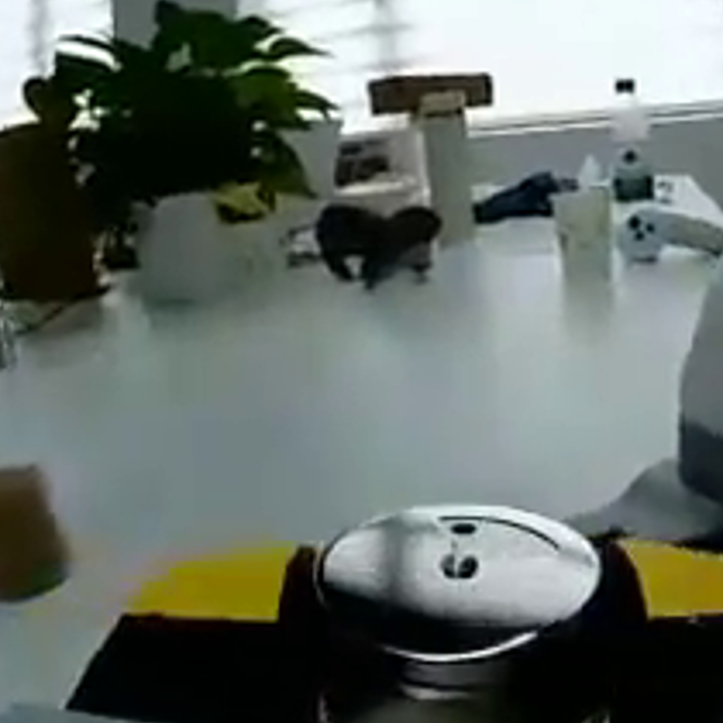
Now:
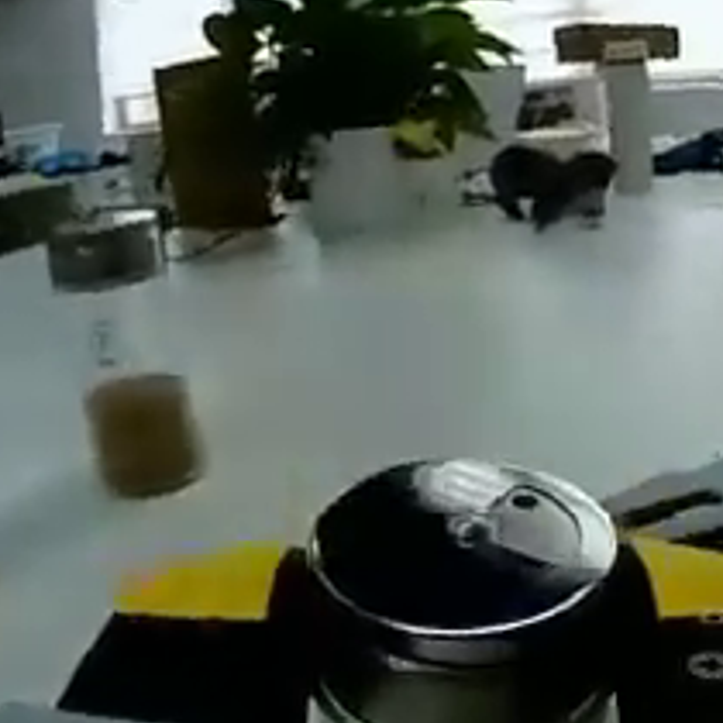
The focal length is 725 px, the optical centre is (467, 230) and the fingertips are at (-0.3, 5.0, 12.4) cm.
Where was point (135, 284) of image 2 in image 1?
out of view
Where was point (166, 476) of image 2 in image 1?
[36, 577]
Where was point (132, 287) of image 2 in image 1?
out of view
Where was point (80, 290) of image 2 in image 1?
out of view
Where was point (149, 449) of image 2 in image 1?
[16, 548]
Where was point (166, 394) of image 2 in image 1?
[26, 487]
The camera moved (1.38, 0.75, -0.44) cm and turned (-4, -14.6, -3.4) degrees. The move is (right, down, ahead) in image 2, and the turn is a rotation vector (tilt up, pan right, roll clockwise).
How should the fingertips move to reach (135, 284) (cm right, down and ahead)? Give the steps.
Same point in image 1: out of view, so can't triangulate
Depth by eye ≈ 28.2 cm
Right of the camera ≈ -14.0 cm
Down from the camera ≈ 2.2 cm
Offset = (right, down, depth) - fingertips = (-14.0, 2.2, 28.2) - (-0.3, 5.0, 12.4) = (-13.7, -2.8, 15.8) cm
Would closing now pinch that exact spot? no
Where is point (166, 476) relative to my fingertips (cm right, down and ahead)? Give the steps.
Same point in image 1: (36, 577)
Lens distortion: too large to triangulate
Depth by eye ≈ 29.3 cm
Right of the camera ≈ -13.5 cm
Down from the camera ≈ 11.1 cm
Offset = (right, down, depth) - fingertips = (-13.5, 11.1, 29.3) - (-0.3, 5.0, 12.4) = (-13.2, 6.1, 16.9) cm
Would closing now pinch that exact spot? no
